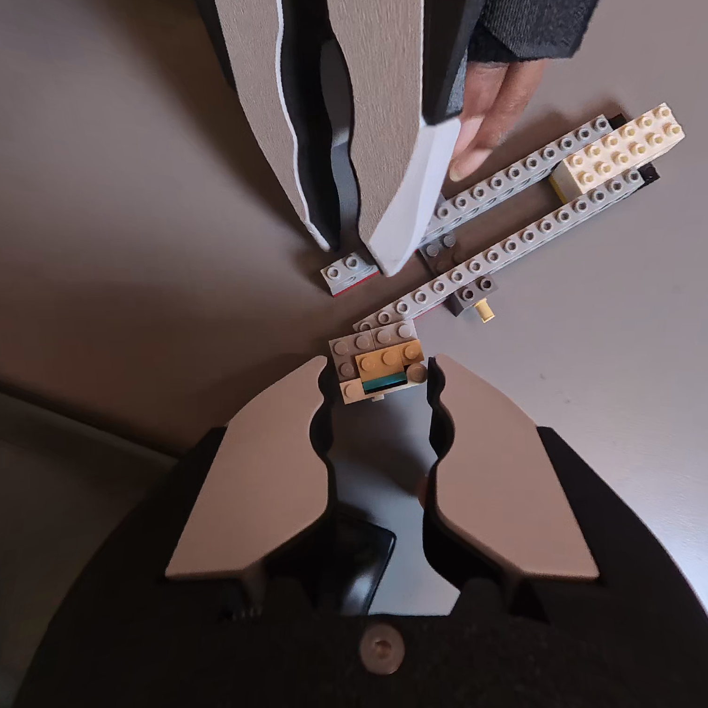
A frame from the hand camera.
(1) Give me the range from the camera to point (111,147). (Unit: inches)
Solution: 6.9 inches, roughly.
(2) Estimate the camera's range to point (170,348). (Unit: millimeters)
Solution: Approximately 161 millimeters.
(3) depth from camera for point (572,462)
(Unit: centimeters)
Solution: Roughly 7.8 centimeters.
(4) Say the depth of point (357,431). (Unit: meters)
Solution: Depth: 0.152 meters.
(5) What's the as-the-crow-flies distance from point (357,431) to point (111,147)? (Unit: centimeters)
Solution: 15.7 centimeters or so.
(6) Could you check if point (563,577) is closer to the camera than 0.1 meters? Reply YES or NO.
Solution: YES.
